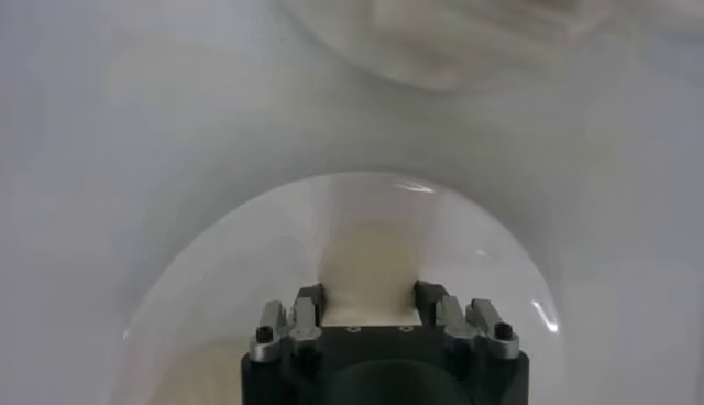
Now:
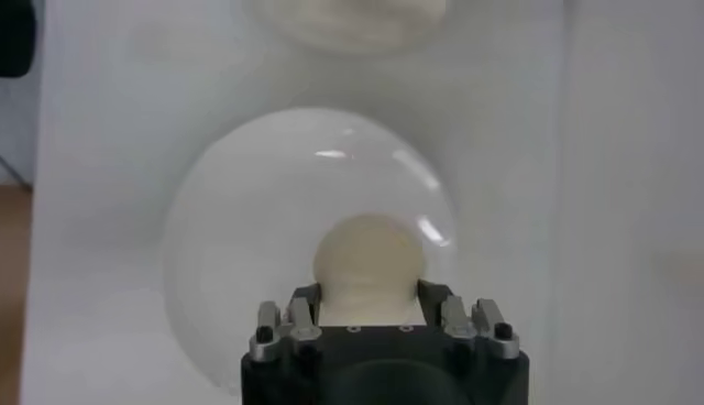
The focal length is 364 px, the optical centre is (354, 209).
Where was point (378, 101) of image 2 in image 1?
[461, 158]
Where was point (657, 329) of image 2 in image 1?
out of view
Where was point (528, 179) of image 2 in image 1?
[666, 278]
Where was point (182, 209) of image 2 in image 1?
[152, 322]
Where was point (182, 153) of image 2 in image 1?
[164, 227]
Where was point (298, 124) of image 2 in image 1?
[343, 195]
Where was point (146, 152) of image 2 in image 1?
[111, 224]
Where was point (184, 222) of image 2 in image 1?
[155, 342]
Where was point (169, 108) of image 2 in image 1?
[151, 158]
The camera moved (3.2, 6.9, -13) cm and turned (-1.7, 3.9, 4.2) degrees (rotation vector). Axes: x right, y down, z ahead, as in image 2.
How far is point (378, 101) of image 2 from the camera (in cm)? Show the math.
In image 1: (461, 158)
Lens distortion: small
With the camera's turn undone = (461, 158) rotated by (1.7, -3.9, -4.2) degrees = (431, 141)
Parallax in x = 431 - 378 = 53 px
Pixels from centre = 431 - 354 = 77 px
Depth = (focal length * move right - pixels from centre * move ahead) / parallax = (364 * 3.2 - 77 * (-13)) / 53 = (1164.8 - (-1001)) / 53 = 2165.8 / 53 = 40.9 cm
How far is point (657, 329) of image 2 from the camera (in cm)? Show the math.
In image 1: out of view, so can't triangulate
Depth ~ 36.5 cm
